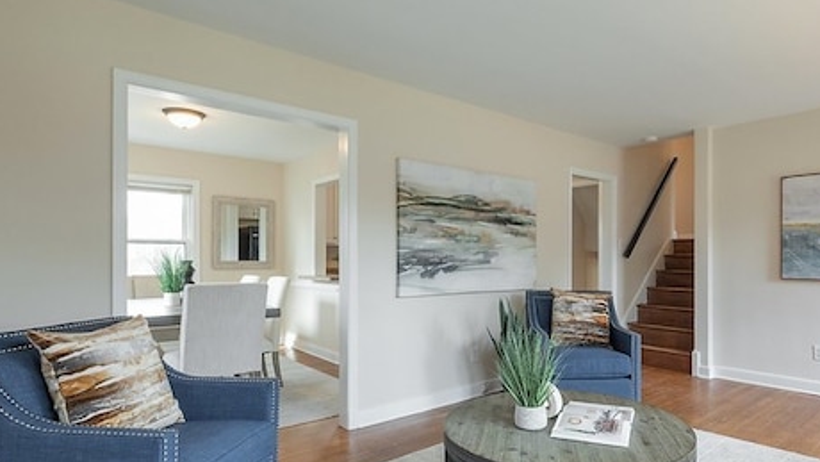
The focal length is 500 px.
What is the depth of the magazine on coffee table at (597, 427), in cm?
199.7
